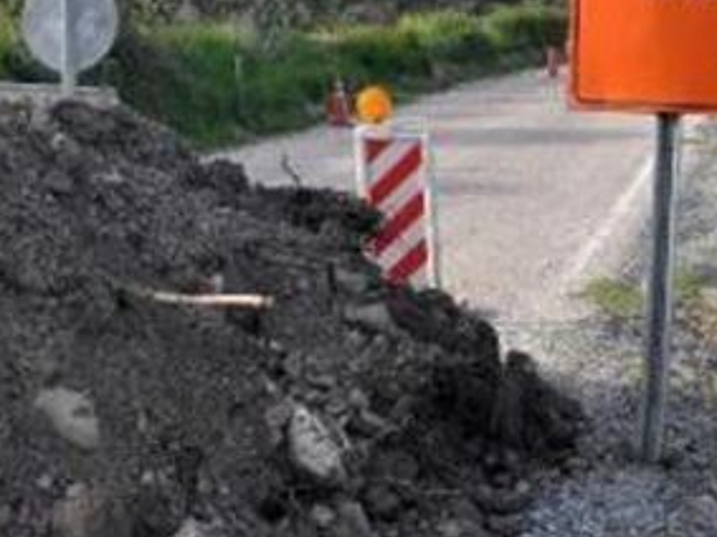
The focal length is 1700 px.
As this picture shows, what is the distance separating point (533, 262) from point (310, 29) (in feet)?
75.7

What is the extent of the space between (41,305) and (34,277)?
0.35 feet

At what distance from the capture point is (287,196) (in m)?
7.00

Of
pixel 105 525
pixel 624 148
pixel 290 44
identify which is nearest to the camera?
pixel 105 525

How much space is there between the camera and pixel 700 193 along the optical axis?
48.9ft

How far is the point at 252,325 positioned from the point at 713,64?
1828mm

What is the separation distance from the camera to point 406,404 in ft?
18.2

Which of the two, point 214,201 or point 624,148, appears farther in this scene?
point 624,148

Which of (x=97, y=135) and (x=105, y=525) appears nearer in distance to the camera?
(x=105, y=525)

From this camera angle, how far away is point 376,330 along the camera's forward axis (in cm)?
590

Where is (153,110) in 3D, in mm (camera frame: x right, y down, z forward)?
(-2507, -1933, 20636)

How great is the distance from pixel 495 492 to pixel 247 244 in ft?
4.15

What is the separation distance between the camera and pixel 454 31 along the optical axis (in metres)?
41.3

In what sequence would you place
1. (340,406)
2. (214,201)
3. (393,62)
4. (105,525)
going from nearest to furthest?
(105,525)
(340,406)
(214,201)
(393,62)

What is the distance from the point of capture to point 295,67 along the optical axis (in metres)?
26.0

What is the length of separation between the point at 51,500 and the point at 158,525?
0.30 metres

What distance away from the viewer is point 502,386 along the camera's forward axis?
5995 millimetres

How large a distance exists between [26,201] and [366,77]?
24.9m

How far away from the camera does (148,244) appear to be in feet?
18.9

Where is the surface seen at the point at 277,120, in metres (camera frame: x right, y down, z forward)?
(-1.09, -2.00, 22.90)

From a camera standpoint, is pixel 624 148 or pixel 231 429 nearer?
pixel 231 429

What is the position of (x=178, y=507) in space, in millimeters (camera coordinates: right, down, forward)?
(-501, 664, 4750)

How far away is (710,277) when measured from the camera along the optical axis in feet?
34.7
